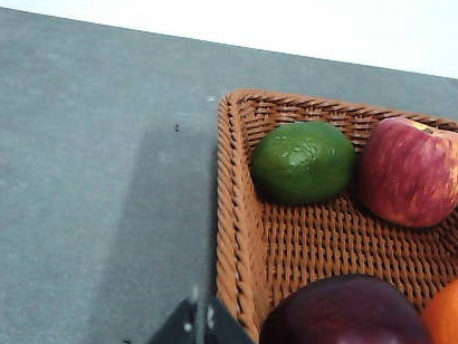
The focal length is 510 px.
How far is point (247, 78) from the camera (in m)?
0.616
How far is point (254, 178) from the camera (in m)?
0.351
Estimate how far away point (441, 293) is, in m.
0.242
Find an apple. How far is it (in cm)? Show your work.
Position in the image: (416, 164)
Endpoints: (399, 223), (427, 125)
Span in the image = √((427 − 399)² + (223 − 125)²) = 102 px
Real span ≈ 6.7 cm
Distance = focal length × real span ÷ span in the image = 510 × 6.7 ÷ 102 = 33.5 cm
